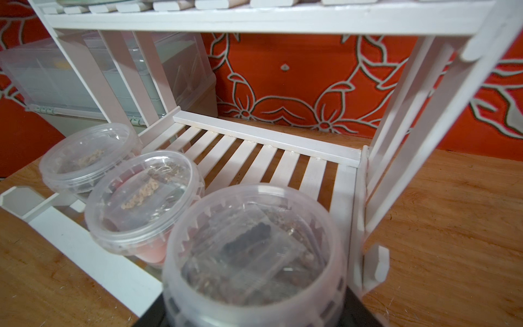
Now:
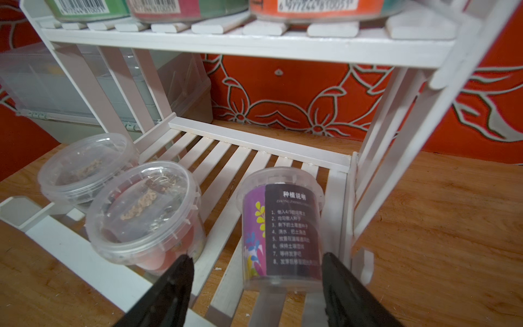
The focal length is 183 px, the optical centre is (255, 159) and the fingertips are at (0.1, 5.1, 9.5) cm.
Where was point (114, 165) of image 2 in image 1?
[116, 154]
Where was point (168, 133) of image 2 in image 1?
[172, 127]
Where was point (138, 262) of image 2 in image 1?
[137, 253]
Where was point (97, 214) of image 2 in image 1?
[97, 203]
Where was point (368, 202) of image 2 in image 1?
[381, 197]
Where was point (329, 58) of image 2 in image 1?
[346, 30]
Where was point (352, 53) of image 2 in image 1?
[373, 23]
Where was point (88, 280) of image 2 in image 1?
[91, 274]
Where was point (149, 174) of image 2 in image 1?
[151, 164]
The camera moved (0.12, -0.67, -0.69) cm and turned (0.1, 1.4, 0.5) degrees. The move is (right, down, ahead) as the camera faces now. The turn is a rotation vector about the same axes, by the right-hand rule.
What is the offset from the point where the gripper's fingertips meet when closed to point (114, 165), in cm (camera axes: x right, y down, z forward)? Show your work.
Same point in image 1: (116, 154)
Lens distortion: small, but non-square pixels can throw off triangulation
Depth ≈ 15.1 cm
Right of the camera = (x − centre x) × depth ÷ focal length = (114 − 255) × 15.1 ÷ 183 = -11.6 cm
Down from the camera = (y − centre y) × depth ÷ focal length = (165 − 159) × 15.1 ÷ 183 = 0.5 cm
Offset = (right, down, depth) − fingertips = (-11.6, 0.5, 15.1) − (0.1, 5.1, 9.5) = (-11.7, -4.6, 5.6) cm
Between the fingers? no
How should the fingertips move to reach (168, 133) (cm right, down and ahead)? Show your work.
Same point in image 1: (172, 127)
Lens distortion: small
Without the rotation = (172, 127) rotated by (-0.1, -1.4, -0.5) degrees = (166, 128)
Shift in y = 128 − 133 = -5 px, too small to triangulate
Depth ≈ 29.4 cm
Right of the camera ≈ -14.1 cm
Down from the camera ≈ -3.8 cm
Offset = (right, down, depth) − fingertips = (-14.1, -3.8, 29.4) − (0.1, 5.1, 9.5) = (-14.2, -8.9, 19.9) cm
Between the fingers? no
